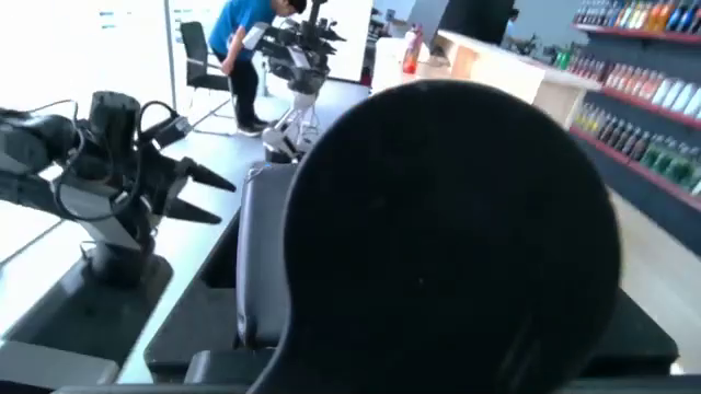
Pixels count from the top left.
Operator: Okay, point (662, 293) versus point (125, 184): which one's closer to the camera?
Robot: point (662, 293)
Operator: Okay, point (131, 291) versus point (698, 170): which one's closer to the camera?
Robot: point (131, 291)
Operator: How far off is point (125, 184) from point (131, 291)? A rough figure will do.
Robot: 18 centimetres
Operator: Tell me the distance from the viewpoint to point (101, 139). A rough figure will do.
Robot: 48 centimetres
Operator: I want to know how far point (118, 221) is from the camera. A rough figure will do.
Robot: 51 centimetres
